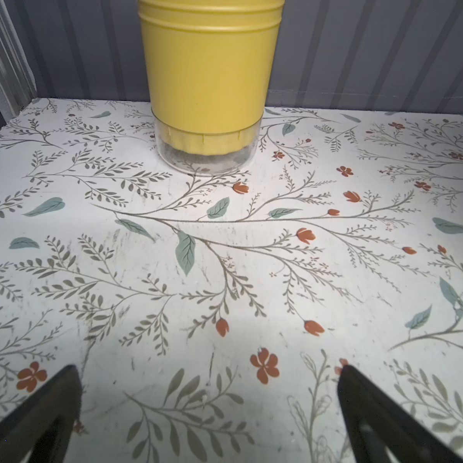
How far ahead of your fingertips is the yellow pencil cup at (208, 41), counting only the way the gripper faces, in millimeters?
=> About 141 mm.
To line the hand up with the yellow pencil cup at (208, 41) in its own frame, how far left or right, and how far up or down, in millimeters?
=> 1 mm right and 114 mm up.
